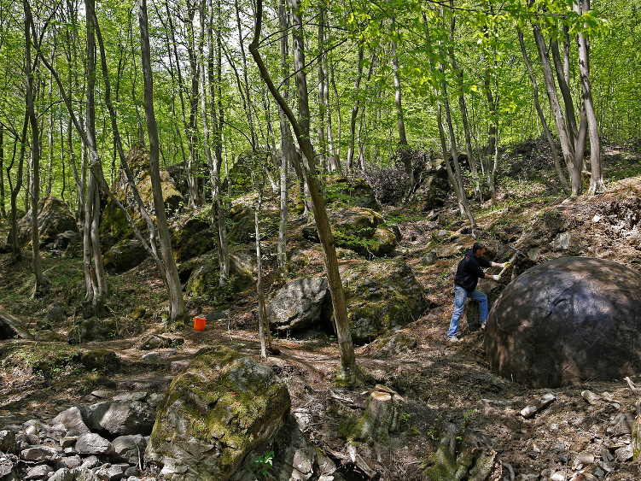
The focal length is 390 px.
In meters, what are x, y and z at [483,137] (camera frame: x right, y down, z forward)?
(8.87, -5.58, 21.54)

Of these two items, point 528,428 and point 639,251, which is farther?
point 639,251

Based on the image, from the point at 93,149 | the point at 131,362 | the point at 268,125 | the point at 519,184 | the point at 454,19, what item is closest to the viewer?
the point at 131,362

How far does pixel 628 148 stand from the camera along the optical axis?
19201 mm

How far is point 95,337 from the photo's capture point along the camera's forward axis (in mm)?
8919

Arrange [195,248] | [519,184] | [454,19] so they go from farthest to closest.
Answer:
[519,184]
[195,248]
[454,19]

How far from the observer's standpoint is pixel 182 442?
3.83 meters

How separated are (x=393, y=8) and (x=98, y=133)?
1351 centimetres

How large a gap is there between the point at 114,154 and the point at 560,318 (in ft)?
62.1

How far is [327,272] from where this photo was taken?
5436mm

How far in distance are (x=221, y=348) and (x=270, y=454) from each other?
1585 mm

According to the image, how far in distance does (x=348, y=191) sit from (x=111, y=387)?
10336 mm

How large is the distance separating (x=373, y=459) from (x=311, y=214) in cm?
922

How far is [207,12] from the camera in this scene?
34.4 feet

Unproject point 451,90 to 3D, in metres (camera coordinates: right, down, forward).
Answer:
(3.52, -4.05, 10.65)

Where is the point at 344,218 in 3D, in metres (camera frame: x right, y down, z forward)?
(0.72, -0.67, 11.84)

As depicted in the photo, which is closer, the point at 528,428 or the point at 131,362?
the point at 528,428

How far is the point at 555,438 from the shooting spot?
3.97m

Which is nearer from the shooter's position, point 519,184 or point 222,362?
point 222,362

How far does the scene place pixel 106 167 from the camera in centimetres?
2657

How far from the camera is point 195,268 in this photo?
12499mm

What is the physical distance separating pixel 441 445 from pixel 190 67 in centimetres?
1232

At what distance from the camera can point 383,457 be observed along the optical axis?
4292 mm
